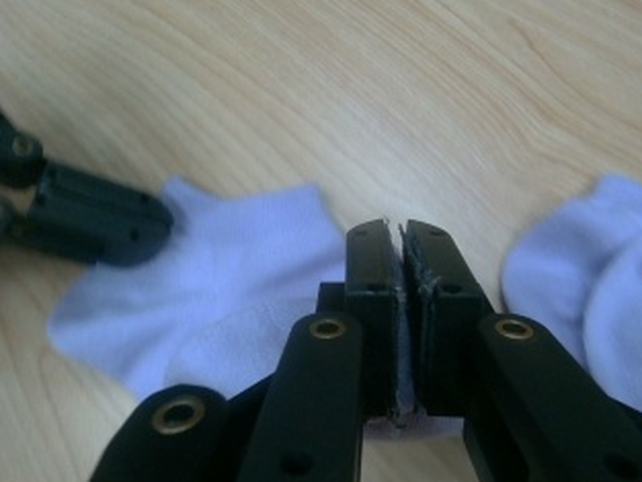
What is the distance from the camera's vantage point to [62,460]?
5.63 inches

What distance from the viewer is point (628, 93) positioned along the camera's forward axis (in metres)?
0.17

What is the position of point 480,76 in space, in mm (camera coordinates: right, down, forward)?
(66, -68, 180)

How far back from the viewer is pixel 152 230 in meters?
0.15

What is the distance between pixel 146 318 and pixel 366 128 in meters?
0.11

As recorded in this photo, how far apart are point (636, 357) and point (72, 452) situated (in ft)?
0.56

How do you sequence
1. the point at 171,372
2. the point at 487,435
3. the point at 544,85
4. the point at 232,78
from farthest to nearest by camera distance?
the point at 232,78
the point at 544,85
the point at 171,372
the point at 487,435

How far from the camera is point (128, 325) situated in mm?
150

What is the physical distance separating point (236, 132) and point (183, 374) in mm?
98

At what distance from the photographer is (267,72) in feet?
0.65

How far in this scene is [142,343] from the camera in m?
0.15

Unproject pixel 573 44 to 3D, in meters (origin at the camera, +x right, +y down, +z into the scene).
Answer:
(0.107, -0.083, 0.181)

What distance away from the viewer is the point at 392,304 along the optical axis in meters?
0.08

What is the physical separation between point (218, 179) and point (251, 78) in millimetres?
51

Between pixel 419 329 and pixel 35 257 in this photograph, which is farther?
pixel 35 257

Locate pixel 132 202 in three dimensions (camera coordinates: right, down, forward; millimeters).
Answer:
(-62, -13, 150)

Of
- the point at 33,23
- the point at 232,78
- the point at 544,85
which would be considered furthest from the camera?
the point at 33,23

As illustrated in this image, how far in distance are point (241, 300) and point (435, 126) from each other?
100 millimetres

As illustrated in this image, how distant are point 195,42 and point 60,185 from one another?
106mm

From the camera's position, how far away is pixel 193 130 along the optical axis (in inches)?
7.46

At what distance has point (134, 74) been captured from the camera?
0.680 ft

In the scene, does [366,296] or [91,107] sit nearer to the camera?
[366,296]

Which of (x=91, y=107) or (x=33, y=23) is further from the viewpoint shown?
(x=33, y=23)
